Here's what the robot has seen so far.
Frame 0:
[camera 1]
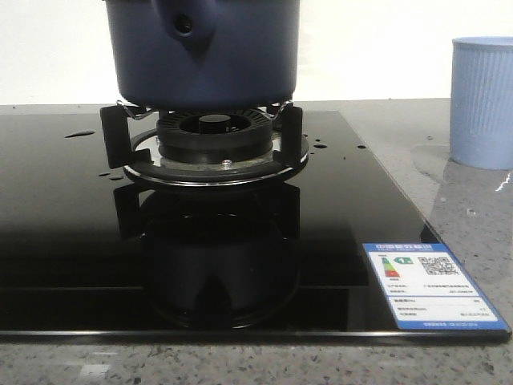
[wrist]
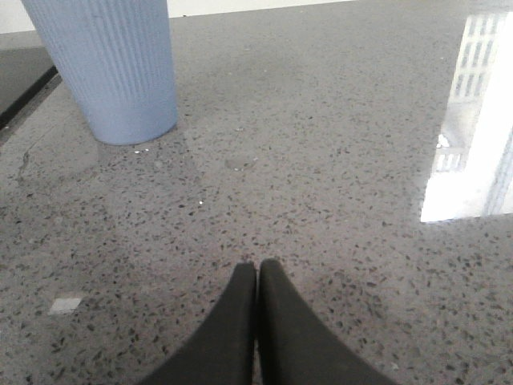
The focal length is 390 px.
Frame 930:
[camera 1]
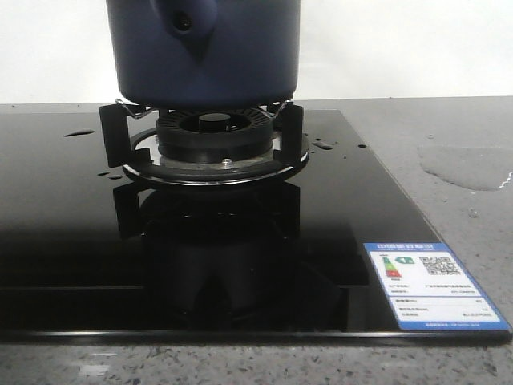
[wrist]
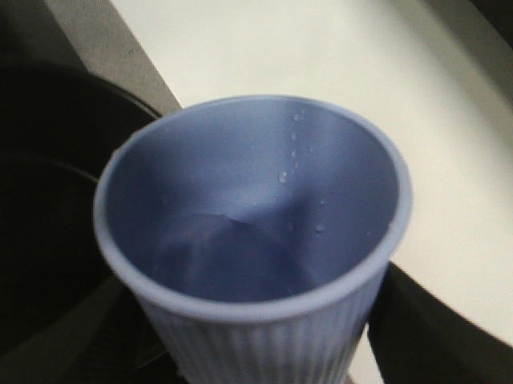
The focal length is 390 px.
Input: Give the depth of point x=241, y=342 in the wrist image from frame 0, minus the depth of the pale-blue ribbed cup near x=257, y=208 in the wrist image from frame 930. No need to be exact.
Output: -10 centimetres
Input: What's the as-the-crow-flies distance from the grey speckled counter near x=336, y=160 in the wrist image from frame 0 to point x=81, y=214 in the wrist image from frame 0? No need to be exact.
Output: 14 centimetres
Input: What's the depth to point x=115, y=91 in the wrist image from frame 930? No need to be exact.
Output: 23 centimetres
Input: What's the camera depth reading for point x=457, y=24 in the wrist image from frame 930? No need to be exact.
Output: 32 centimetres
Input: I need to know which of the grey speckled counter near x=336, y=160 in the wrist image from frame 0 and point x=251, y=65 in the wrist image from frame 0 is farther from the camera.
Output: point x=251, y=65 in the wrist image from frame 0
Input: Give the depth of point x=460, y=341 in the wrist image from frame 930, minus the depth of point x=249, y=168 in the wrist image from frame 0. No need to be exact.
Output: -15 centimetres
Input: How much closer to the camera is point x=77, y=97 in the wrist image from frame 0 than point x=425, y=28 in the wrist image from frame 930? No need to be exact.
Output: 10 centimetres
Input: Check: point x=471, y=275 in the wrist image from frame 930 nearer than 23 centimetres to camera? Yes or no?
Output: no
